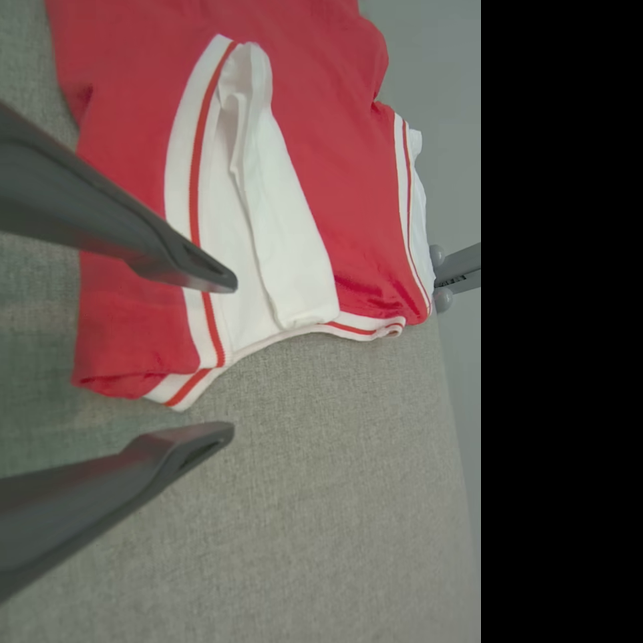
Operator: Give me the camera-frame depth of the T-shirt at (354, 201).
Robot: Roughly 0.212 m.
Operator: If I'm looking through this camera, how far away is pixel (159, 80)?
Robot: Roughly 0.153 m.
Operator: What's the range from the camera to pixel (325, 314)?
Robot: Roughly 0.169 m.
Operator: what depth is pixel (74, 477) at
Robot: Roughly 0.063 m.
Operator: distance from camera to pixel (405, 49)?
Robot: Roughly 0.607 m.
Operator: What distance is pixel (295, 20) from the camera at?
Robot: Roughly 0.220 m.
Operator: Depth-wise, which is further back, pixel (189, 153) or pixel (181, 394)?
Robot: Pixel (189, 153).
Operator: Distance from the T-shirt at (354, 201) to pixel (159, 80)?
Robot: Roughly 0.125 m.
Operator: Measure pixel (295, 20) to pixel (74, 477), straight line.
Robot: Roughly 0.278 m.
